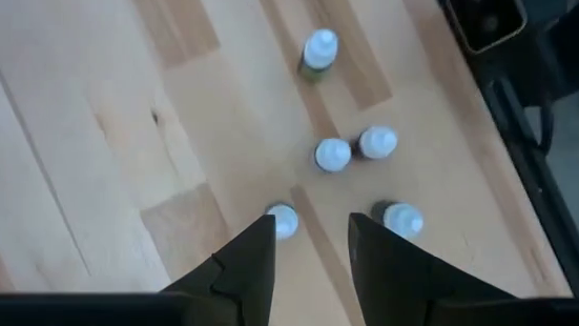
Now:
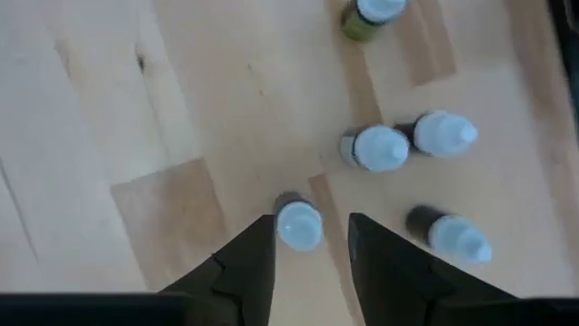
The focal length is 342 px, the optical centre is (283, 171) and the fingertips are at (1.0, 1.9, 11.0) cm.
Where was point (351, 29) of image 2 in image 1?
[306, 75]
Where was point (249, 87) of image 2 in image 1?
[235, 125]
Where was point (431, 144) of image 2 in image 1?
[370, 151]
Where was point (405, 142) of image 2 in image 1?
[349, 150]
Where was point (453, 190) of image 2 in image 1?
[400, 184]
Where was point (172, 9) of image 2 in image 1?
[175, 77]
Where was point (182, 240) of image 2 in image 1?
[198, 249]
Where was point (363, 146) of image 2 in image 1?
[320, 157]
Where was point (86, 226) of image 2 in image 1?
[124, 244]
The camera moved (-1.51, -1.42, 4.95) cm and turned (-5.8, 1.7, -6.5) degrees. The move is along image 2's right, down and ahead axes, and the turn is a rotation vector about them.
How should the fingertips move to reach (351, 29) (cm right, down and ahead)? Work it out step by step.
Same point in image 1: (306, 75)
Lens distortion: small
Without the rotation = (306, 75) rotated by (5.8, -1.7, 6.5) degrees = (310, 40)
Shift in x = 310 - 351 = -41 px
Pixels from centre = 310 - 283 = 27 px
Depth = (focal length · move right - pixels from centre · move ahead) / shift = (342 · (-1.51) - 27 · 4.95) / (-41) = (-516.42 - 133.65) / (-41) = -650.07 / (-41) = 15.9 cm
Right of the camera = (x - centre x) · depth / focal length = (351 - 283) · 15.9 / 342 = 3.2 cm
Down from the camera = (y - centre y) · depth / focal length = (29 - 171) · 15.9 / 342 = -6.6 cm
Offset = (right, down, depth) - fingertips = (3.2, -6.6, 15.9) - (1.0, 1.9, 11.0) = (2.2, -8.5, 4.9) cm
If I closed now, would that point be between the fingertips? no
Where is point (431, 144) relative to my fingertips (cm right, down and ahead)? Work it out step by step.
Same point in image 1: (370, 151)
Lens distortion: small
Without the rotation = (370, 151) rotated by (5.8, -1.7, 6.5) degrees = (364, 126)
Shift in x = 364 - 431 = -67 px
Pixels from centre = 364 - 283 = 81 px
Depth = (focal length · move right - pixels from centre · move ahead) / shift = (342 · (-1.51) - 81 · 4.95) / (-67) = (-516.42 - 400.95) / (-67) = -917.37 / (-67) = 13.7 cm
Right of the camera = (x - centre x) · depth / focal length = (431 - 283) · 13.7 / 342 = 5.9 cm
Down from the camera = (y - centre y) · depth / focal length = (144 - 171) · 13.7 / 342 = -1.1 cm
Offset = (right, down, depth) - fingertips = (5.9, -1.1, 13.7) - (1.0, 1.9, 11.0) = (4.9, -3.0, 2.7) cm
If I closed now, would that point be between the fingertips? no
